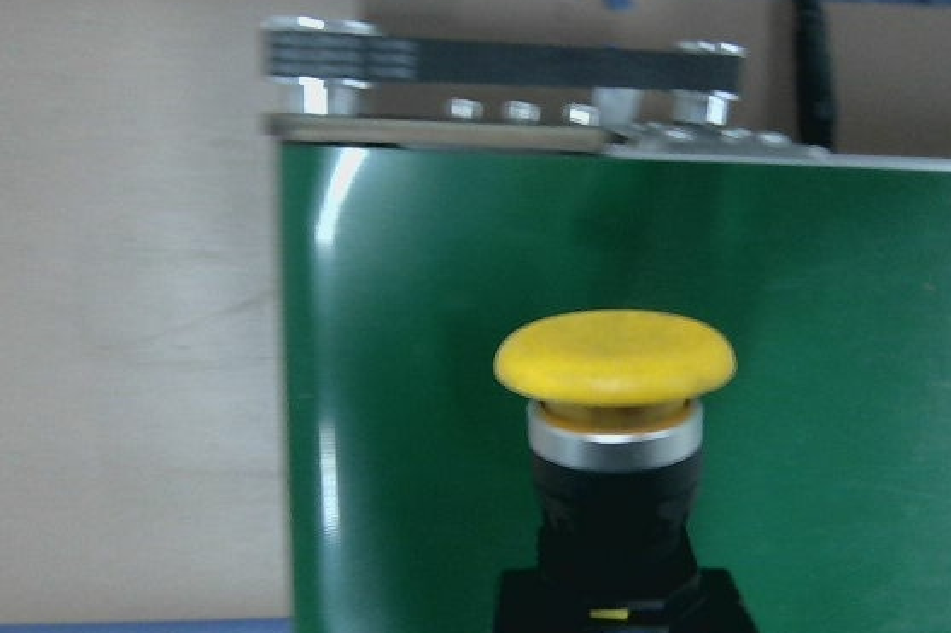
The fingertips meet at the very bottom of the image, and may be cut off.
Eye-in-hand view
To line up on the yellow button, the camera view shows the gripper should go up.
